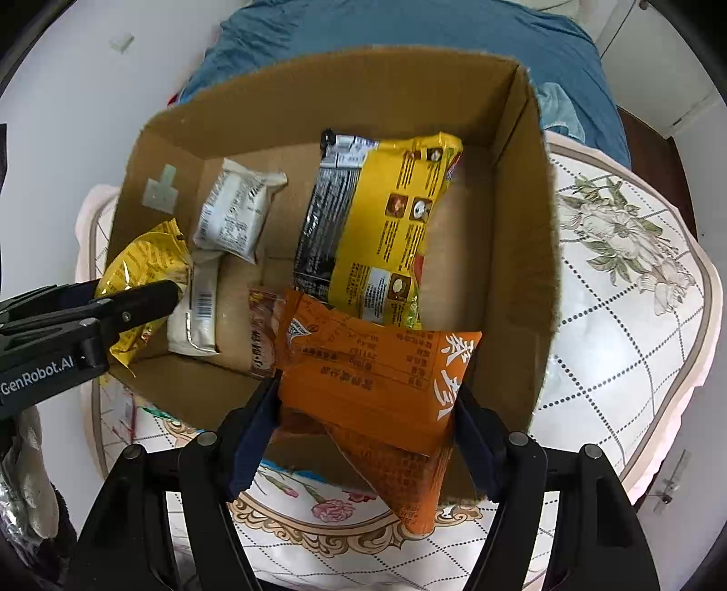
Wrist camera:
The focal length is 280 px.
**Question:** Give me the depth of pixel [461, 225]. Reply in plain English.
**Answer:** The camera is 20.8cm from pixel [461, 225].

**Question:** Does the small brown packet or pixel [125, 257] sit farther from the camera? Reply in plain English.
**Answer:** The small brown packet is further.

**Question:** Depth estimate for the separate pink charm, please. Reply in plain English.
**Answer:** This image doesn't seem to have a separate pink charm in it.

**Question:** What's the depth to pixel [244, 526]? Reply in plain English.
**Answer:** I'd say 24.2cm.

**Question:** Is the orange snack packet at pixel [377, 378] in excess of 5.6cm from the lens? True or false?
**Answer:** True.

